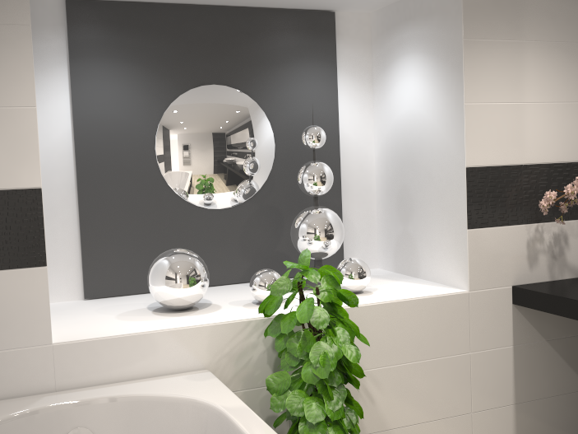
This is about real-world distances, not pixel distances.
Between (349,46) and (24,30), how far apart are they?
188 cm

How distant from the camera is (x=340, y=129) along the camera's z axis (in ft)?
12.9

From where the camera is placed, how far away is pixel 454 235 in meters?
3.35

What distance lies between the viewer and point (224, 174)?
143 inches

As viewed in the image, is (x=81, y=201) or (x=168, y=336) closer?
(x=168, y=336)

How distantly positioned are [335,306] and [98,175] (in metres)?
1.37

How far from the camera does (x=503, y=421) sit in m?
3.38

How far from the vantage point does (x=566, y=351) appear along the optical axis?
3499mm

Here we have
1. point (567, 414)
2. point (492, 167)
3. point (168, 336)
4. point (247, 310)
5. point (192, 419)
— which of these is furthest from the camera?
point (567, 414)

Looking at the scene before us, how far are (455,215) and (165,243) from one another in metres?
1.40

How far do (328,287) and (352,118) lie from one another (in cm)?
148

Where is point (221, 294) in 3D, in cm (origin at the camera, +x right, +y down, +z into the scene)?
(-32, 37, 346)

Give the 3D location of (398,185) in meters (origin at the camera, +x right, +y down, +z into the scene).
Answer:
(0.57, -0.16, 3.79)

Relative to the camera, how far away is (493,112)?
327 cm

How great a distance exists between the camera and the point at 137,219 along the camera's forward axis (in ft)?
11.6

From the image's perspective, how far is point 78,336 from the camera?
107 inches

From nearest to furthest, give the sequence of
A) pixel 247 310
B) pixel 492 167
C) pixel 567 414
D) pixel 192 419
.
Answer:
1. pixel 192 419
2. pixel 247 310
3. pixel 492 167
4. pixel 567 414

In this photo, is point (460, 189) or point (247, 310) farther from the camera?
point (460, 189)

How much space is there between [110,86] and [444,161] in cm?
160

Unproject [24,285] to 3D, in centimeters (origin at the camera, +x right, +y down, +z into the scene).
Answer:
(-93, 24, 257)

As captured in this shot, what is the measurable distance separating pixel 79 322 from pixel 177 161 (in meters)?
0.96

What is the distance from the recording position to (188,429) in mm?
2479
